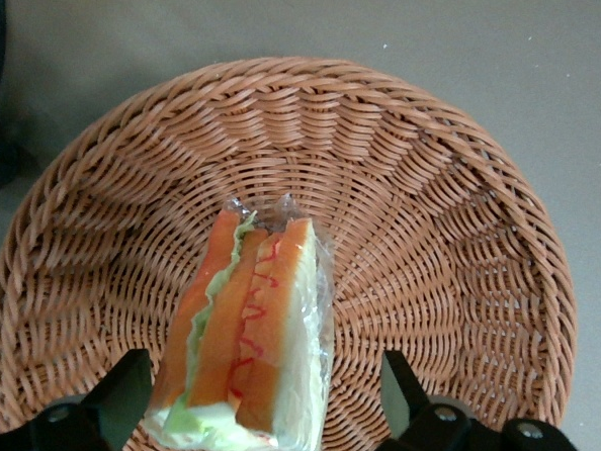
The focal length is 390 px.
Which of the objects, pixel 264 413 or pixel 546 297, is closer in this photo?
pixel 264 413

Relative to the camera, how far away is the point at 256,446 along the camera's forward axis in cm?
12.3

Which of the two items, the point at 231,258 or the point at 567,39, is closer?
the point at 231,258

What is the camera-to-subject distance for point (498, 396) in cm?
21.9

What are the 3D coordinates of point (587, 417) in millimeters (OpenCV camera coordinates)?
(197, 131, 267)

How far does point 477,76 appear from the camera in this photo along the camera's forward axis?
0.779 ft

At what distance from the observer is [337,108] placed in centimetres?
19.3

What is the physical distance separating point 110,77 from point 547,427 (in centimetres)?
25.3

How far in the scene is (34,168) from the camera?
22.8cm

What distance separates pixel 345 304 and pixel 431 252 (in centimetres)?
5.9

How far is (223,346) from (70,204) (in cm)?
11.2

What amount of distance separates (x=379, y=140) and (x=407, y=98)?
0.026 meters

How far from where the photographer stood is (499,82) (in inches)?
9.39

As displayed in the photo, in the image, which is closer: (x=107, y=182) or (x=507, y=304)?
(x=107, y=182)

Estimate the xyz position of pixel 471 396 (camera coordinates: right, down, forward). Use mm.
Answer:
(102, 102, 231)

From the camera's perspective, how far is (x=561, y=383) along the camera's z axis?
7.80 inches

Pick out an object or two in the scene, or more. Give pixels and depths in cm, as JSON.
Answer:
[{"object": "sandwich", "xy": [250, 333], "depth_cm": 13.4}, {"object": "basket", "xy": [447, 216], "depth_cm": 22.1}]

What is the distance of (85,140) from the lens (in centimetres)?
17.7
